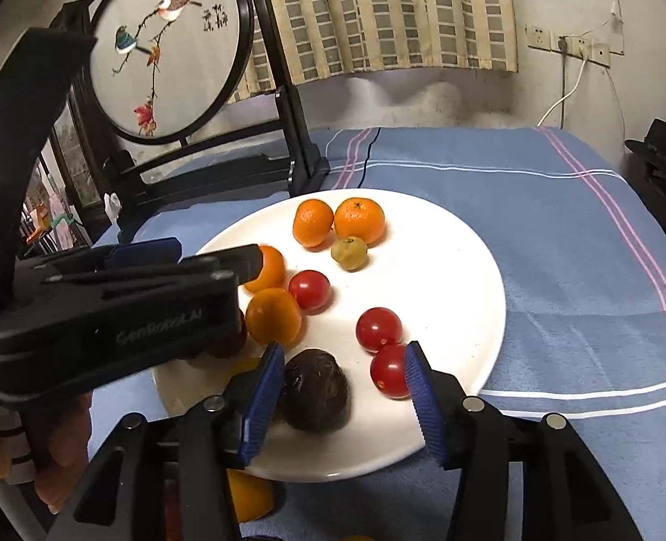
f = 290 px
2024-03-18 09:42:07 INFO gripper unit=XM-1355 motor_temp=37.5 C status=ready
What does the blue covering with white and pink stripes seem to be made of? Woven fabric
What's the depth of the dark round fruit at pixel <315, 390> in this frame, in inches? 5.3 inches
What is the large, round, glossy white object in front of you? It is a plate.
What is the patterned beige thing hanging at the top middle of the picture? It looks like a curtain.
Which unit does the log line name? The log line names unit XM-1355.
